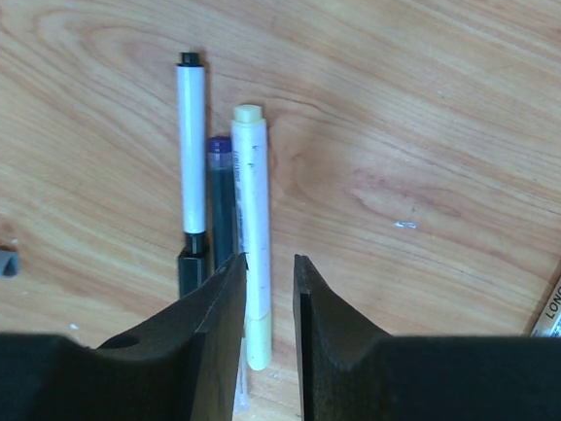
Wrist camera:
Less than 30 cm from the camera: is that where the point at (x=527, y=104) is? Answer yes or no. Yes.
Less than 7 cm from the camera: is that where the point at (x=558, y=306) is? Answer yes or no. No.
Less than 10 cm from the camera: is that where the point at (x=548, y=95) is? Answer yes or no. No.
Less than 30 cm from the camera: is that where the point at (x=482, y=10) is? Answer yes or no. Yes.
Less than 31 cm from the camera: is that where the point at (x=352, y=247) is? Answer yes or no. Yes.
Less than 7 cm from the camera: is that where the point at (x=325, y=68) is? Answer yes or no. No.
